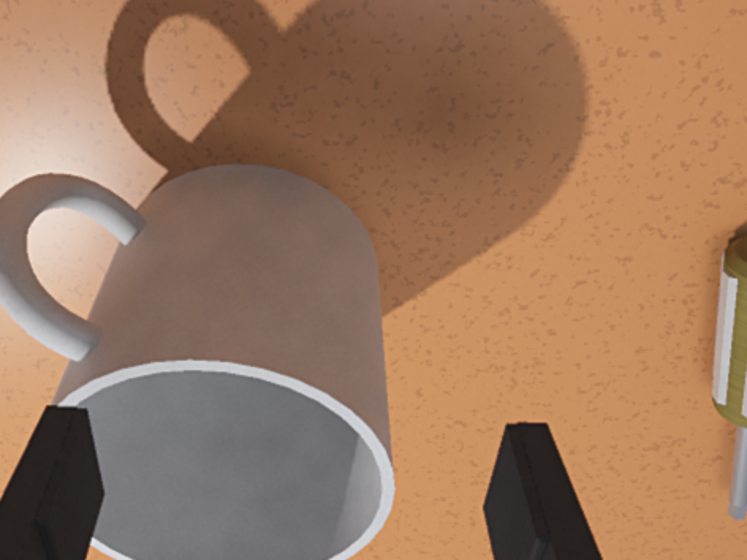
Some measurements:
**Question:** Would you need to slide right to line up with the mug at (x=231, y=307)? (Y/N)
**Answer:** N

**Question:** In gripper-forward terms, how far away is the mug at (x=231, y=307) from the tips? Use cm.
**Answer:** 4.7

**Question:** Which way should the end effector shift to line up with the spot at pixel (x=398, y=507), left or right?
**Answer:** right

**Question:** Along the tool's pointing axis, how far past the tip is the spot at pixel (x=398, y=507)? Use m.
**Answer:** 0.117

